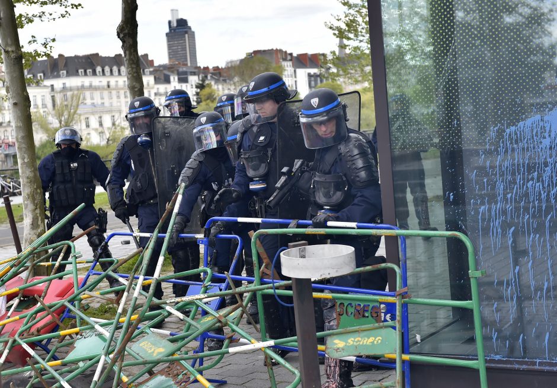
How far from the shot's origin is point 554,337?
3824 millimetres

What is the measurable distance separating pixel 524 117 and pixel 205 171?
3.51 meters

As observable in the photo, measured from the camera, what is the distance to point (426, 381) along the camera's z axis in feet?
13.3

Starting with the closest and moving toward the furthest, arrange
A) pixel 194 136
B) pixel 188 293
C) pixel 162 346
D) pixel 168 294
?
pixel 162 346, pixel 188 293, pixel 194 136, pixel 168 294

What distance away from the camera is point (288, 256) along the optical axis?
3.14 meters

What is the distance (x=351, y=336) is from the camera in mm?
3529

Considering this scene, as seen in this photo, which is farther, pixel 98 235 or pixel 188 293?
pixel 98 235

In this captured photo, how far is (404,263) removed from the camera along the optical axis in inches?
148

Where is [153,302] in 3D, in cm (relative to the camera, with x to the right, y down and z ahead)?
(-65, 57, 372)

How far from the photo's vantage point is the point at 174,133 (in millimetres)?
7414

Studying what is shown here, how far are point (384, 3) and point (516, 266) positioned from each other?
5.55 feet

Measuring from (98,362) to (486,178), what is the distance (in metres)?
2.37

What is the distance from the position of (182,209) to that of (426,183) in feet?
9.47

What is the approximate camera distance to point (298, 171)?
17.6ft

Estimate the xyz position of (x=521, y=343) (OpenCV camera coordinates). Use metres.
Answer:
(1.34, 0.83, 3.92)

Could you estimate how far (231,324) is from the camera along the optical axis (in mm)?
3758

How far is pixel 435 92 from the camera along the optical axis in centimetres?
414

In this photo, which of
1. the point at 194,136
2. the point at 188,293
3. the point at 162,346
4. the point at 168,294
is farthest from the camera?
the point at 168,294

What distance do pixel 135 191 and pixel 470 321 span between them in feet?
13.7

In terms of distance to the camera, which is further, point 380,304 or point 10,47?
point 10,47

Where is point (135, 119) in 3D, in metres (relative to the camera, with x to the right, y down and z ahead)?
(-1.48, -0.77, 7.36)

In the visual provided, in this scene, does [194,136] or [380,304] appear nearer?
[380,304]

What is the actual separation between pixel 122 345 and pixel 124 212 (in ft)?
14.2
